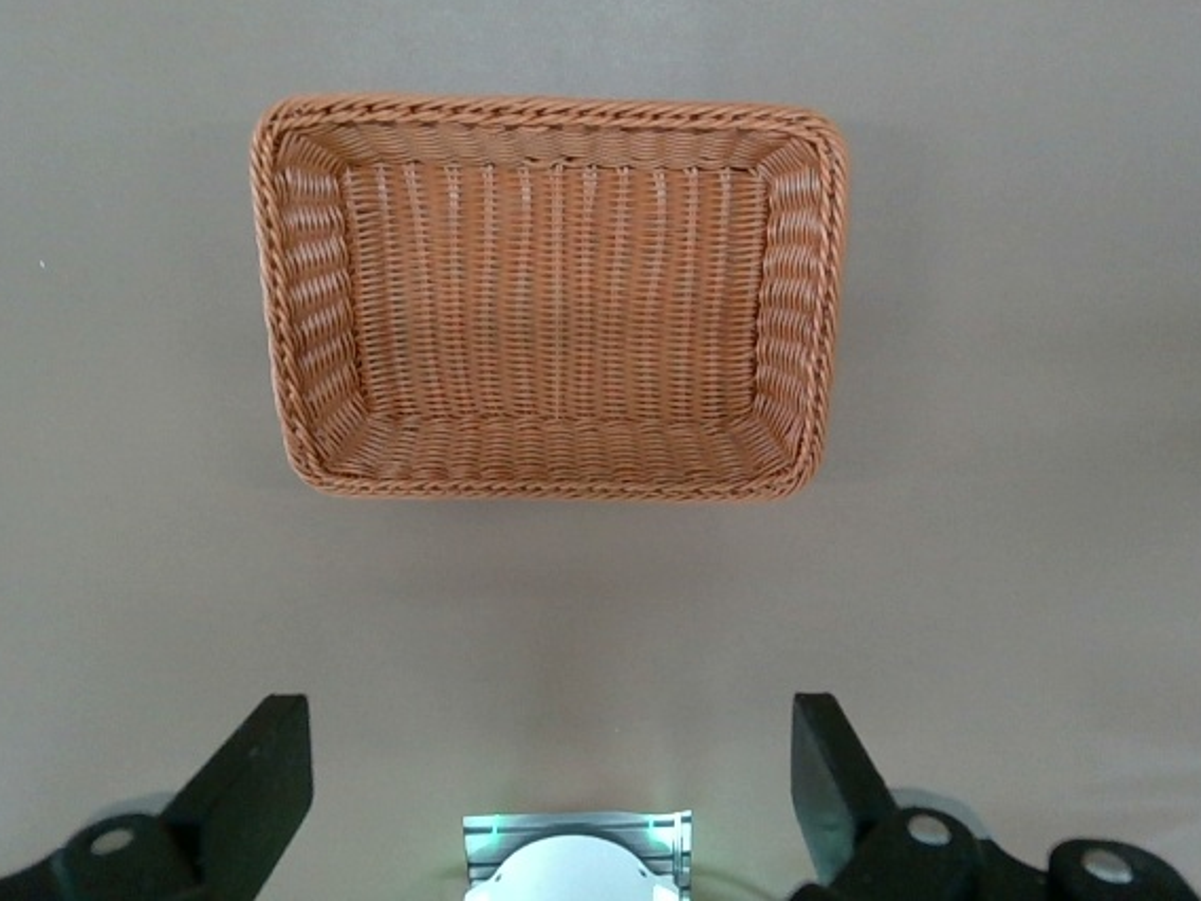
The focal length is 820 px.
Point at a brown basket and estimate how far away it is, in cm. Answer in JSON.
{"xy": [536, 297], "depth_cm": 54.6}
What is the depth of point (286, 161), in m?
0.468
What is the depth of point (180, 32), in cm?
49.8
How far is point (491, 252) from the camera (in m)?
0.536
